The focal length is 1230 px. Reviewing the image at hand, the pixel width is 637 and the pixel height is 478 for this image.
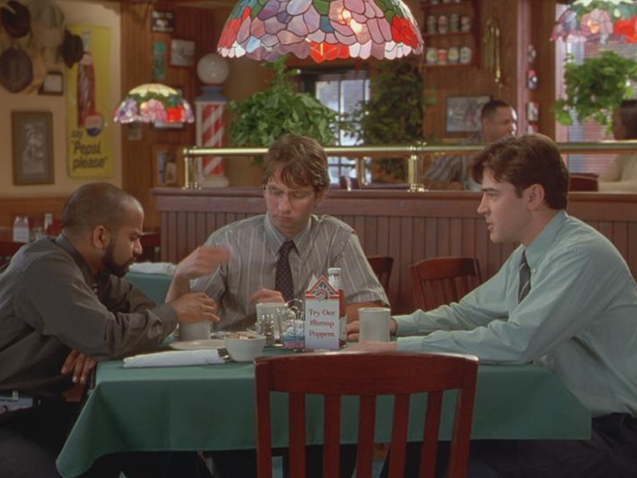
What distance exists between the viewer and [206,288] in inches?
156

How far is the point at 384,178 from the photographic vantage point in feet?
37.9

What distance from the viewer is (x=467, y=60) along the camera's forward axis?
11063 millimetres

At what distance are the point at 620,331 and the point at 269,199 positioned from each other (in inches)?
51.9

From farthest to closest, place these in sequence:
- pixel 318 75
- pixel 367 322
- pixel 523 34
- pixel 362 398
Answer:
1. pixel 318 75
2. pixel 523 34
3. pixel 367 322
4. pixel 362 398

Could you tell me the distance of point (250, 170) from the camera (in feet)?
44.3

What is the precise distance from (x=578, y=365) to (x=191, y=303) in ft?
3.49

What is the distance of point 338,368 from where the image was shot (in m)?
2.30

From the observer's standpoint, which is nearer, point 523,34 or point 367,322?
point 367,322

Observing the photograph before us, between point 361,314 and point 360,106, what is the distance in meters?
9.61

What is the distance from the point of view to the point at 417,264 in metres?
4.95

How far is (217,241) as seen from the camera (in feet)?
13.2

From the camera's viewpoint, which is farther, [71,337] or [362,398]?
[71,337]

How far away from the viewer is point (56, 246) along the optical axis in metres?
3.27

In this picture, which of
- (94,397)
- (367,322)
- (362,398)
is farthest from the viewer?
(367,322)

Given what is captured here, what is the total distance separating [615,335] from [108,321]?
4.19 feet

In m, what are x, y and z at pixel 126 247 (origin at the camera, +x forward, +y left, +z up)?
(3.37, 0.53, -0.02)

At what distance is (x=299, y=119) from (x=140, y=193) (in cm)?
640

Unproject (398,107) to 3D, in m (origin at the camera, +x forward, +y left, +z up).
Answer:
(11.46, -0.74, 1.23)

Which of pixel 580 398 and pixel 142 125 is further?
pixel 142 125

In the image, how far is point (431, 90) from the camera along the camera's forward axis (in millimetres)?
11374

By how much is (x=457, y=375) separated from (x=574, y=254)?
80 cm

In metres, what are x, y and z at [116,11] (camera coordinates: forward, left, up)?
(12.22, 2.02, 2.27)
